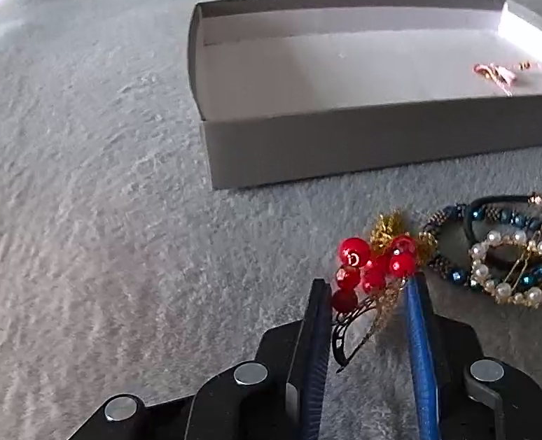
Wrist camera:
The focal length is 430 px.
distance from camera to the grey tray seen at <412, 138> ... 7.4 inches.
distance from camera to the red-bead pendant seen at <370, 275> ... 4.6 inches.
distance from camera to the point at <468, 392> ... 2.7 inches.
distance from camera to the point at <60, 307> ... 5.9 inches.
distance from camera to the point at <456, 162> ... 8.0 inches.
distance from camera to the point at <359, 206> ... 7.3 inches.
the point at <250, 215> depth ... 7.2 inches.
depth at the point at <419, 361> ... 3.2 inches.
